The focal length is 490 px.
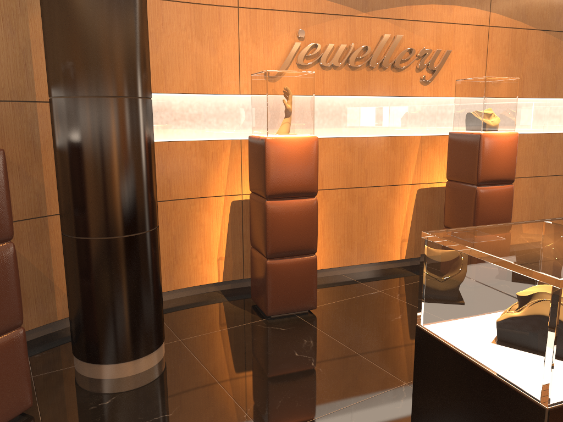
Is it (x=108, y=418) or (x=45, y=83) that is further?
(x=45, y=83)

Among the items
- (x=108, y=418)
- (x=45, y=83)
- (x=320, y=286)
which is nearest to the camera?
(x=108, y=418)

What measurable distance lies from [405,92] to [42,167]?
3471 mm

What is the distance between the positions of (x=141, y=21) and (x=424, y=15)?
10.3ft

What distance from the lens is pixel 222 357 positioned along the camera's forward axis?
11.2ft

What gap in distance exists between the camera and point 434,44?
16.5 ft

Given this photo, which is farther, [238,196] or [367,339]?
[238,196]

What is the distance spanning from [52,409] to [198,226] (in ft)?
6.60

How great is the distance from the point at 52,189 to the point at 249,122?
1.78m

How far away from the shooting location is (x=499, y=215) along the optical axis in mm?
4671

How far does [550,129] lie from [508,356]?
519cm

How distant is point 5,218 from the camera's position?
253 centimetres

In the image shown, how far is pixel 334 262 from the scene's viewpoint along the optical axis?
507 centimetres

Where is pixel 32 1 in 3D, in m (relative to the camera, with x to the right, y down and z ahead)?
(-1.72, -1.45, 3.38)

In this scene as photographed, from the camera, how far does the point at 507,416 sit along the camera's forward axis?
1.49m

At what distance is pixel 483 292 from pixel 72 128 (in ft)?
7.81

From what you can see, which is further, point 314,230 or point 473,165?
point 473,165

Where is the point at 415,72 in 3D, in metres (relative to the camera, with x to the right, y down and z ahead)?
(1.38, -1.43, 5.02)

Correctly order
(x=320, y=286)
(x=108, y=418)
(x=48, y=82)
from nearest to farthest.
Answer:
(x=108, y=418)
(x=48, y=82)
(x=320, y=286)

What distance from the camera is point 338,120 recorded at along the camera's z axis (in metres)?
4.81

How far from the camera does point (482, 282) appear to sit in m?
1.56

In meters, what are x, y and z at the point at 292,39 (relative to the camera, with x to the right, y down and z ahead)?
(0.10, -1.58, 4.50)

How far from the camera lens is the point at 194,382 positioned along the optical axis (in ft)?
10.2
